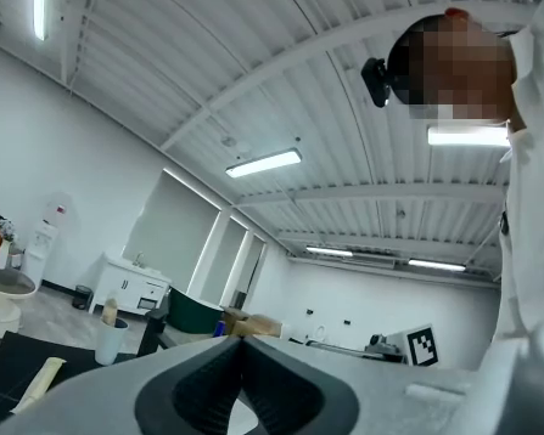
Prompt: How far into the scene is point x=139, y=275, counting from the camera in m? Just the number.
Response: 2.10

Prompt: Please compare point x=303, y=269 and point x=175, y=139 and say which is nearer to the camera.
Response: point x=175, y=139

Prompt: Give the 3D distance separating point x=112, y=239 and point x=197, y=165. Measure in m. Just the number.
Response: 2.03

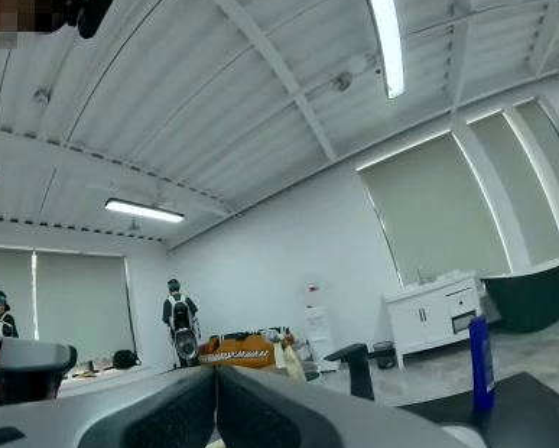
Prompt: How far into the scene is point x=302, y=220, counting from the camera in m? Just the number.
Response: 3.53

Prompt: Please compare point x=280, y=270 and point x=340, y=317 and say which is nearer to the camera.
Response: point x=340, y=317

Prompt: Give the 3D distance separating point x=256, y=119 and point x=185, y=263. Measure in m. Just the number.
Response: 3.33

